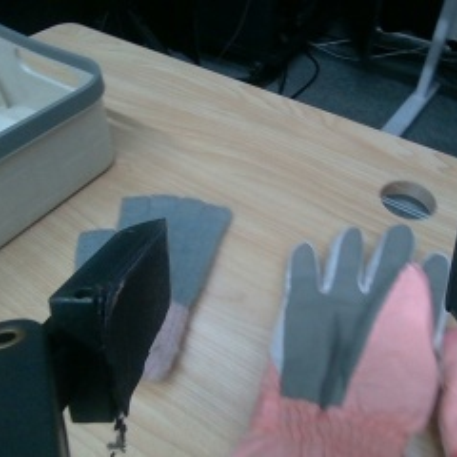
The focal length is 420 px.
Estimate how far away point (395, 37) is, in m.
1.874
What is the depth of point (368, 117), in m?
1.517
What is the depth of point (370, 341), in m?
0.230
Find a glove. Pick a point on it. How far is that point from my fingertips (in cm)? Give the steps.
Where the fingertips would meet: pixel (300, 252), depth ~ 11.2 cm
Glove: pixel (347, 385), depth ~ 21.8 cm
Ahead = object depth - fingertip depth = 21.8 - 11.2 = 10.6 cm
Right of the fingertips ~ 3.3 cm
Down from the fingertips ~ 7.7 cm
Straight-line distance = sqrt(ahead**2 + right**2 + down**2) = sqrt(10.6**2 + 3.3**2 + 7.7**2) = 13.5 cm
